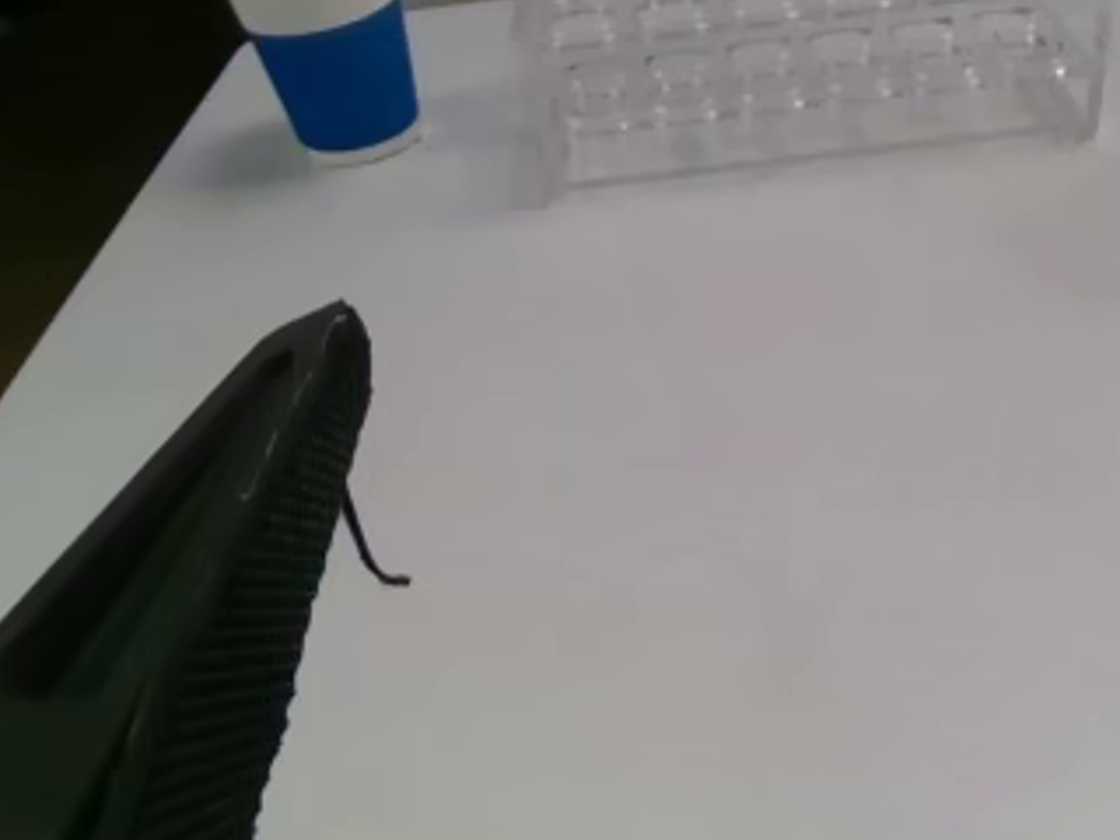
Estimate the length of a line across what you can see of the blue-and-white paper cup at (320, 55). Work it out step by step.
Physical size ~ 6.2 cm
Edges: (263, 64), (405, 42)
Size in the image = sqrt((405 - 263)**2 + (64 - 42)**2) = 144 px
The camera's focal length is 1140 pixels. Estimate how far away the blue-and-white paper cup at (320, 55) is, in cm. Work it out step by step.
Depth = focal length * physical size / size in the image = 1140 * 6.2 / 144 = 49.1 cm
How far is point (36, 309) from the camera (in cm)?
192.9
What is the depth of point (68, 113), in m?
2.546
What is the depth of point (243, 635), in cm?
8.6
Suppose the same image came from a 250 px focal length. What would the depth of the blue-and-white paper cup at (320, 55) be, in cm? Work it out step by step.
Depth = focal length * physical size / size in the image = 250 * 6.2 / 144 = 10.8 cm
